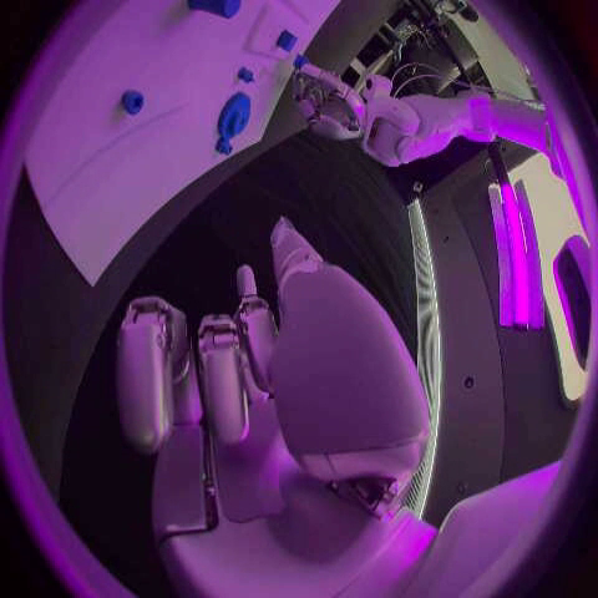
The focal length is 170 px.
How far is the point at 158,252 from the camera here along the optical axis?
0.772 ft

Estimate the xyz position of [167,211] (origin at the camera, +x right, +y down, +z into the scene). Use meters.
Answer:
(-0.197, -0.109, 0.204)

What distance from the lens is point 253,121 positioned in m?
0.24

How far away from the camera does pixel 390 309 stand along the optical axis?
0.88 meters

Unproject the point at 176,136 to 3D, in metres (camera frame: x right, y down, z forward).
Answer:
(-0.128, -0.141, 0.122)

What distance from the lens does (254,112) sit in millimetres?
222

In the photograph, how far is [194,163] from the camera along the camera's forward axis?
0.612 feet

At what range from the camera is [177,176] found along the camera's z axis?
16.9 centimetres

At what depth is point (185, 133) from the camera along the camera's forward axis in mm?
131

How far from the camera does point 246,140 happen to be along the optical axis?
270 mm

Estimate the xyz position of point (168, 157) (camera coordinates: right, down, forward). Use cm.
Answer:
(-14.2, -12.8, 13.3)

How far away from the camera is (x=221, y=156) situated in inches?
9.22
